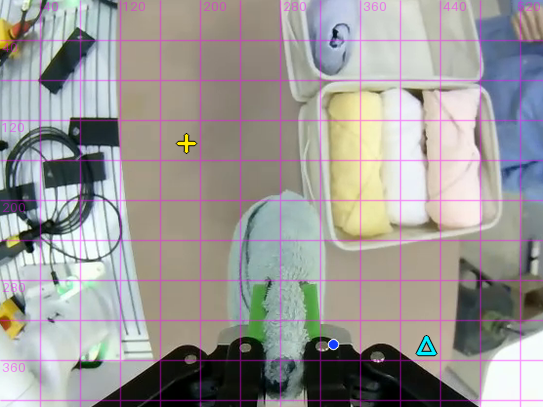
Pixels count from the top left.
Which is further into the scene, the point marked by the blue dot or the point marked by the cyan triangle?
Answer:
The point marked by the cyan triangle.
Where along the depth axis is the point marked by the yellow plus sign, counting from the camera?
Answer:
0.556 m.
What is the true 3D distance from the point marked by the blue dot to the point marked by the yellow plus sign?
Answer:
0.501 m.
